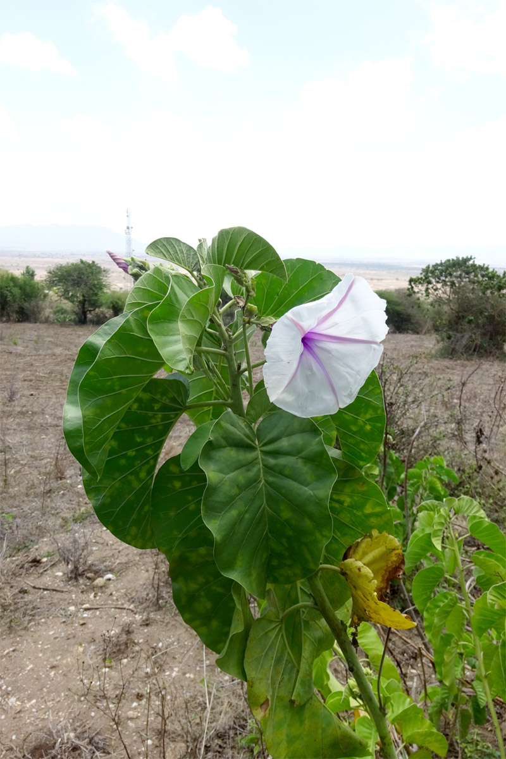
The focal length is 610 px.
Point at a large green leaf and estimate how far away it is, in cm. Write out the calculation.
Position in the image: (266, 498)
Edges: (263, 596), (265, 419)
Apparent span = sqrt((265 - 263)^2 + (596 - 419)^2) = 177 px
Physical span ≈ 13.0 cm
Distance = focal length * physical span / apparent span = 610 * 13.0 / 177 = 44.8 cm
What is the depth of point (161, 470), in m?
0.501
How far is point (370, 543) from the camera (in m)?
0.505
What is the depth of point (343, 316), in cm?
44.6
